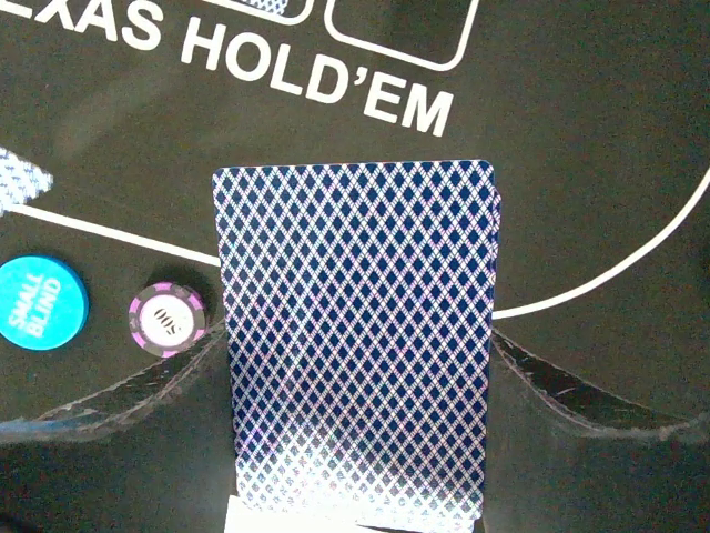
Using depth, how far is pixel (64, 243) from pixel (364, 39)? No need to be exact. Spell it out.
Answer:
nineteen centimetres
Where along the depth axis is pixel (501, 400), counting from the camera? No need to be exact. Spell it out.
Answer:
ten centimetres
What is the depth value of pixel (546, 68)? No need to be exact. Spell it out.
Answer:
twenty-four centimetres
Is pixel (517, 144) out past 39 centimetres from the camera? Write 1 for yes and 0 for no.
Answer:
0
Estimate the distance from the camera to pixel (495, 339). No need to be exact. Spell it out.
Answer:
eleven centimetres
